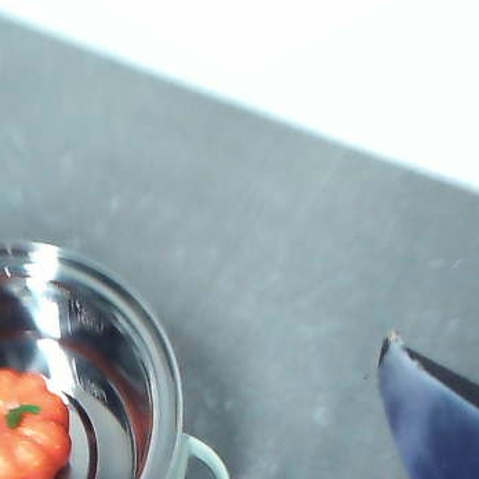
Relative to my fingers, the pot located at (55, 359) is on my left.
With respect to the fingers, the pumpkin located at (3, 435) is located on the left.
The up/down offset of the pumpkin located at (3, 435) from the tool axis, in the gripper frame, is 6.8 inches down.
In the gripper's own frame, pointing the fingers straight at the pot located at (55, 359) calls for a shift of 3.2 inches left and 7.3 inches down.
